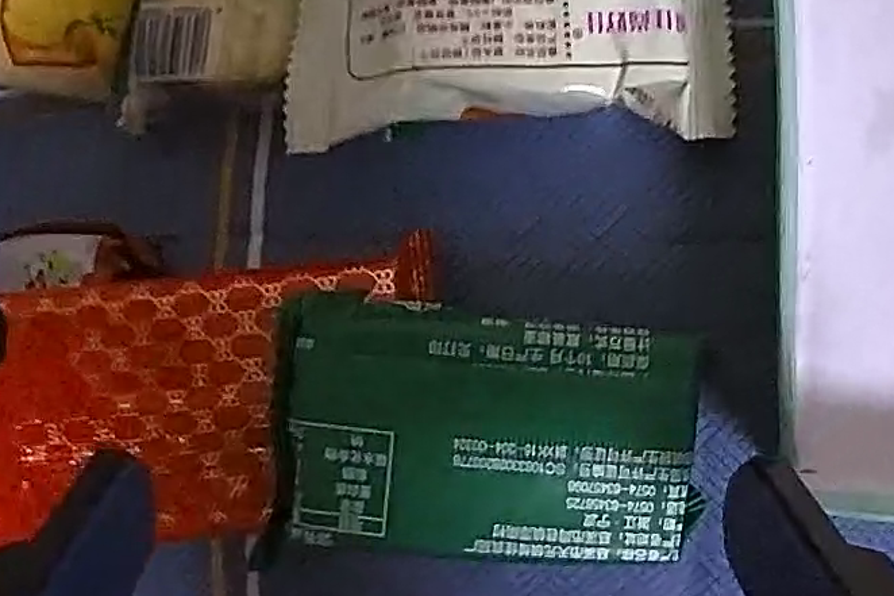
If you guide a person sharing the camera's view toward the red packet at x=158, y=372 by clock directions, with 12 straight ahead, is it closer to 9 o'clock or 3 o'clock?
9 o'clock
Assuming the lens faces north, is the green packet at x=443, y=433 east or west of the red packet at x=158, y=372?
east
